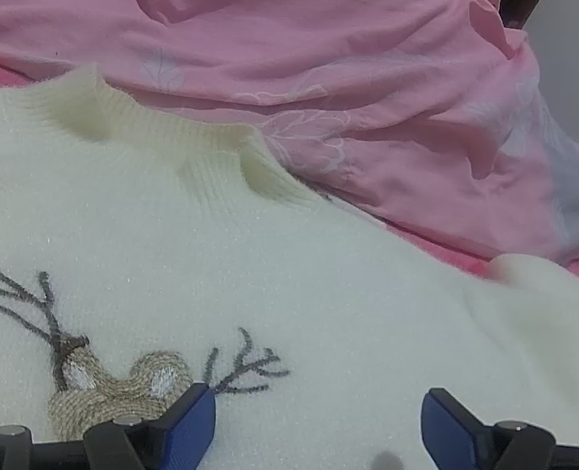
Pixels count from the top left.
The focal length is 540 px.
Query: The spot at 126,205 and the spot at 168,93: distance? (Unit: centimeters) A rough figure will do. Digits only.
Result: 12
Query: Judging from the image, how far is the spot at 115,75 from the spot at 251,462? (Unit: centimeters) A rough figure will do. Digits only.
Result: 25
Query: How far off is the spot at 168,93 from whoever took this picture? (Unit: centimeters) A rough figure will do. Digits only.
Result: 31
